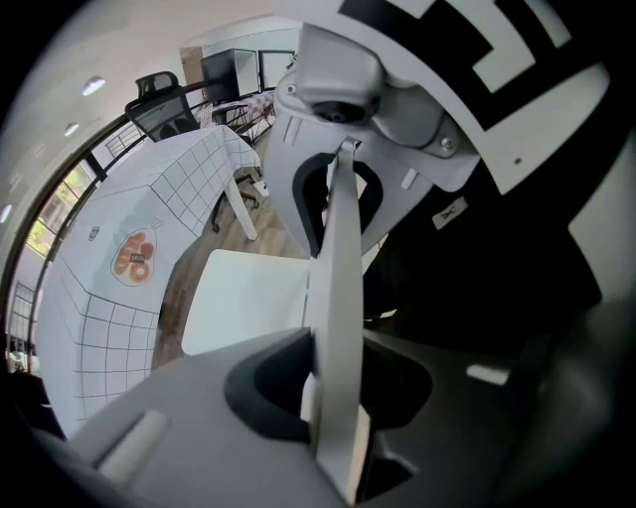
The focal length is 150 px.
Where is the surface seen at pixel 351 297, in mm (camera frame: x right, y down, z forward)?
(17, 24, 78)

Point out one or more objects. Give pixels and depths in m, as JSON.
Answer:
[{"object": "thin white backrest", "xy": [337, 328], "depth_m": 0.070}]

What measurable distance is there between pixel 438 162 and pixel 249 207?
1.363 meters

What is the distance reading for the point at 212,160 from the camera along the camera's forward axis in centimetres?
43.2

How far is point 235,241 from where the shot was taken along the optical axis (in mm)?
1041

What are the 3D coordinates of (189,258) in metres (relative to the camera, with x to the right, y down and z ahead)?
(-1.028, 0.039, 0.959)

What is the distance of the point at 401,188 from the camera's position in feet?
0.234

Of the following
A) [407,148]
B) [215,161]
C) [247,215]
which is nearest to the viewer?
[407,148]

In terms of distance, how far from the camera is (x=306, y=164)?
0.072m

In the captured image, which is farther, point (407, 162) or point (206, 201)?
point (206, 201)

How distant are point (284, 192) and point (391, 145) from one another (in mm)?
64

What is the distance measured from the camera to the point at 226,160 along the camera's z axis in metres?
0.515

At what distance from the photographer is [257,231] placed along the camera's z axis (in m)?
1.087

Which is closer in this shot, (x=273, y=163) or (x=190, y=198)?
(x=273, y=163)

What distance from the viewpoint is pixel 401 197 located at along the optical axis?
7.5cm

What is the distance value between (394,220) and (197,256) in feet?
4.377

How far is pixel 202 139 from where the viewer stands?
353 millimetres

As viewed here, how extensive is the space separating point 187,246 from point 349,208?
1.852 ft
